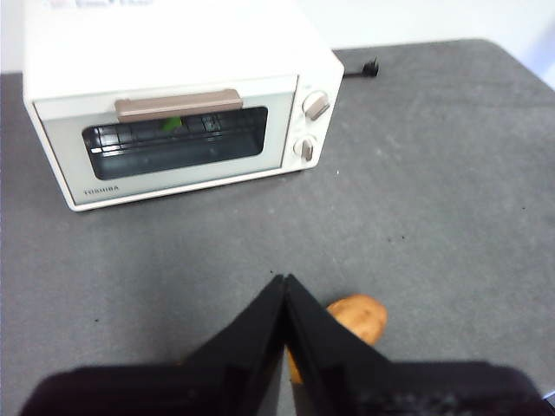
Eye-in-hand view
**Question:** whats closer to the camera the surface at <119, 355> or the surface at <256, 22>
**Answer:** the surface at <119, 355>

**Question:** What's the as-the-crow-flies distance from the surface at <302, 170> to the surface at <256, 22>?
**Answer:** 23.9 cm

**Question:** How far into the scene is the surface at <97, 355>, counting from the camera?
**Answer:** 44.0 cm

**Question:** I need the actual distance from the surface at <329, 69> to the surface at <435, 16>, not the on-screen one.
**Answer:** 65.8 cm

**Question:** In this photo, does the surface at <302, 170> lie less than 43 cm from the point the shot was taken from? Yes or no?
**Answer:** no

**Question:** What is the depth value of the surface at <435, 16>?
**Answer:** 98.2 cm

